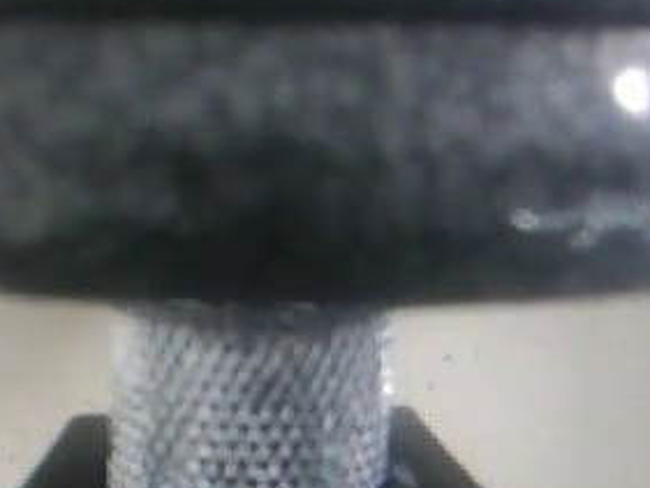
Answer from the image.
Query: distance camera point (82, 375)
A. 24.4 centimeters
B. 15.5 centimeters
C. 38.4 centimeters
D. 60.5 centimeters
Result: B. 15.5 centimeters
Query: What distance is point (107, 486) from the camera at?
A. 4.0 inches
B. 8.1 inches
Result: A. 4.0 inches
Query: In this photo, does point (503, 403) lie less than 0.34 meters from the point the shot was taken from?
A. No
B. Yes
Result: B. Yes
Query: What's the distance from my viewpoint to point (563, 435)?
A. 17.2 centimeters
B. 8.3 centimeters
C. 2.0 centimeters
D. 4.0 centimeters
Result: A. 17.2 centimeters
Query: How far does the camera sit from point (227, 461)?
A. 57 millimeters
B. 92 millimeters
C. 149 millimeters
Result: B. 92 millimeters
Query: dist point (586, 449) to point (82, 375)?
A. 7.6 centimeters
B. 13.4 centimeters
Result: A. 7.6 centimeters
